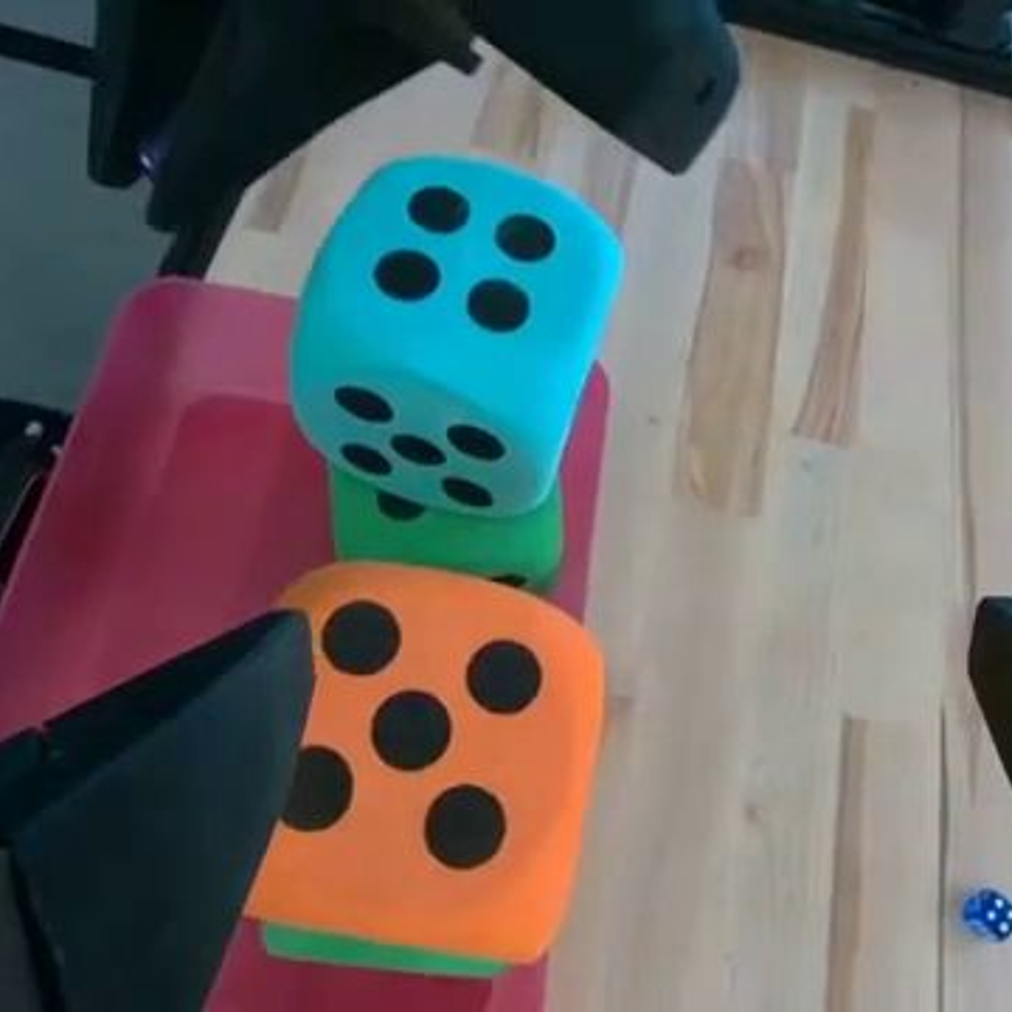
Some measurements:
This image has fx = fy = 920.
(1) If a photographer sorted just the orange die at (428,833) and the small blue die at (990,915) into near and far layers, would the small blue die at (990,915) go in the background or the foreground?
Solution: the background
(2) By the rule that equal-sized things look smaller with distance, which of two equal-sized objects at these positions would seem smallest, the green die at (504,549) or the orange die at (428,833)?
Solution: the green die
(3) Which half of a mirrored copy of this photo contains the small blue die at (990,915), right or left?
Solution: left
(4) If the aim is to nudge the green die at (504,549) so it ends up nearer the small blue die at (990,915), should the gripper contact the green die at (504,549) on its left or right side from the camera's perspective?
Solution: left
